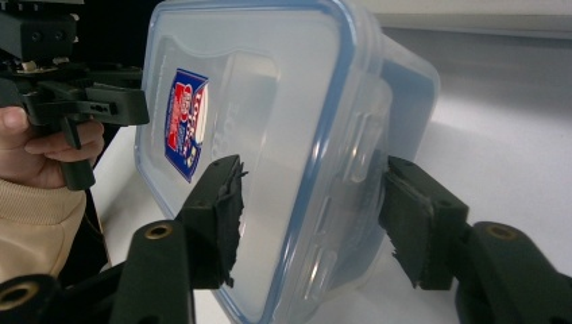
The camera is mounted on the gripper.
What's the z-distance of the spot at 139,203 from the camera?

About 34 cm.

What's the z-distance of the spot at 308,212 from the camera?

About 8 cm.

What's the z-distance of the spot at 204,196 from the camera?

About 7 cm.

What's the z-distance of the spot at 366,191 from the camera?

About 9 cm.

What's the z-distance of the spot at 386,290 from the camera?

About 14 cm.

